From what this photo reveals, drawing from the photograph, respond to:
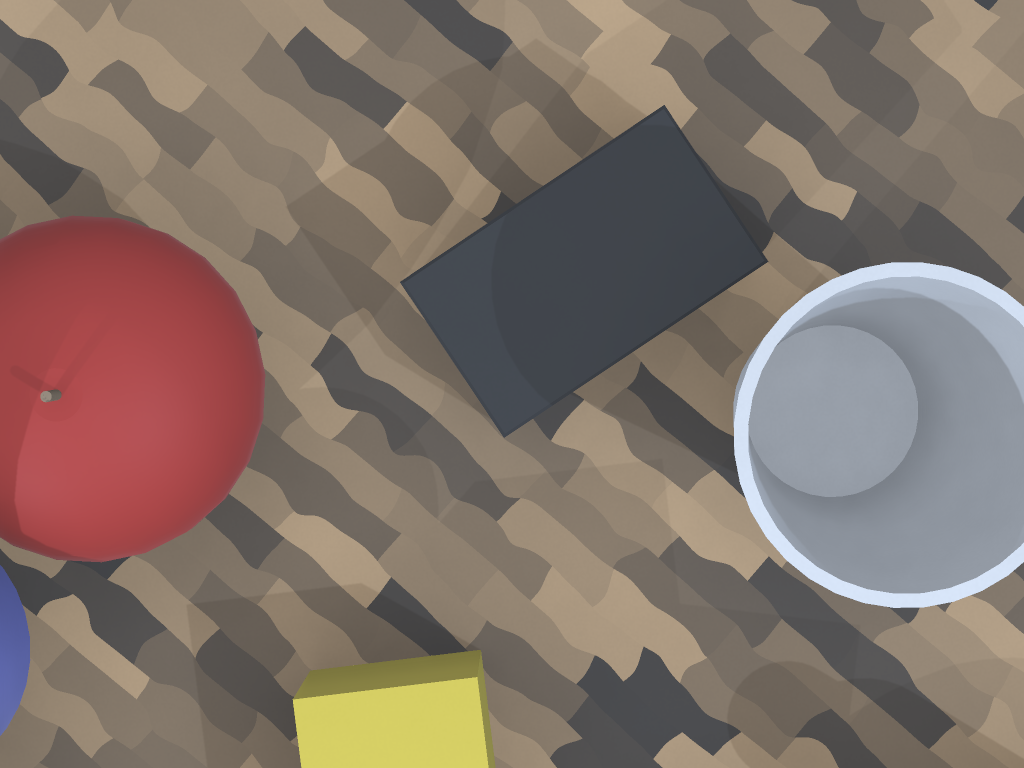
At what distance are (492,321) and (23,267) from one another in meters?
0.111

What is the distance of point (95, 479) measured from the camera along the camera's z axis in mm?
486

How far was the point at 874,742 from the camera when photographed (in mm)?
561

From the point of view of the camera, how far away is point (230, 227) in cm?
55.7

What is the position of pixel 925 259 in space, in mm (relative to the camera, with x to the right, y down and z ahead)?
(108, -33, 556)

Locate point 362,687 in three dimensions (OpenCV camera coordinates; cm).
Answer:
(-3.7, 7.5, 52.4)

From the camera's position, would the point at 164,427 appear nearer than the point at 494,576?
Yes

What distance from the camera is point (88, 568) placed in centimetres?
56.1

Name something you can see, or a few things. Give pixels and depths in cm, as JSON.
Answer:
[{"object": "cup", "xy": [890, 434], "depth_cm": 55.4}]

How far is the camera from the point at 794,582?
55.9 centimetres

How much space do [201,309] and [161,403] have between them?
0.085 feet

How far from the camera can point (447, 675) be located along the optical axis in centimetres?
52.6

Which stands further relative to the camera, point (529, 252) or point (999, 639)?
point (999, 639)

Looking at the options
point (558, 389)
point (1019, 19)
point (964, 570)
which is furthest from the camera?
point (1019, 19)

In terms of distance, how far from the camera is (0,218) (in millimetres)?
558

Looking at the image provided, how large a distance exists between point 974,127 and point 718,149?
0.067 meters

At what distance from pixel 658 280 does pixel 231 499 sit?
13.1cm

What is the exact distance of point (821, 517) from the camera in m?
0.522
